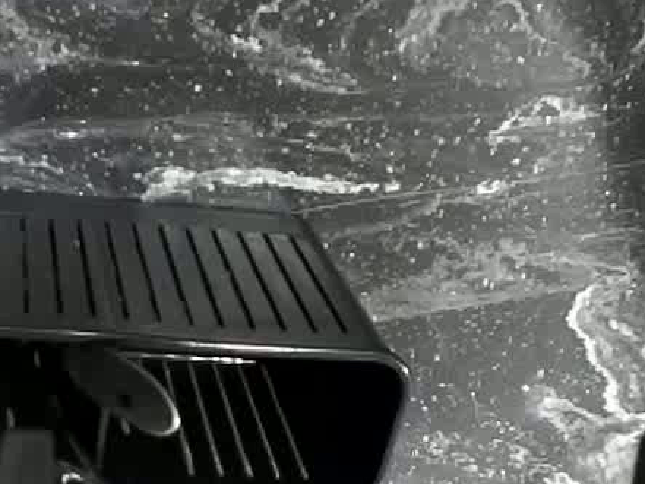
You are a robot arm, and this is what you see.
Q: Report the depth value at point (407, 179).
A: Approximately 43.5 cm.
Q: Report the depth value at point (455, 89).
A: Approximately 42.3 cm.
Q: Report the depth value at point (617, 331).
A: Approximately 49.6 cm.
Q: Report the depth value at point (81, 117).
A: Approximately 38.9 cm.
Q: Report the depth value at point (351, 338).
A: Approximately 34.1 cm.
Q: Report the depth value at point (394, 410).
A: Approximately 34.4 cm.
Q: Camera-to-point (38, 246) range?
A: The camera is 35.5 cm from point (38, 246).
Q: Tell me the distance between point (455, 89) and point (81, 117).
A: Around 14.0 cm.
